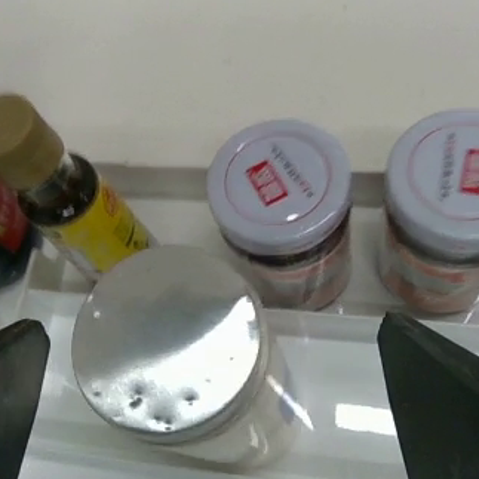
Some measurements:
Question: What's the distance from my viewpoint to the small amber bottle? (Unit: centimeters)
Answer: 24.4 cm

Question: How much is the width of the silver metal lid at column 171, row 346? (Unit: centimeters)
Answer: 6.5 cm

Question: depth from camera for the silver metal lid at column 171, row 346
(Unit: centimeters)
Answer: 18.8 cm

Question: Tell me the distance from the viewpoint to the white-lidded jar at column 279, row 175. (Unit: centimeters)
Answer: 24.6 cm

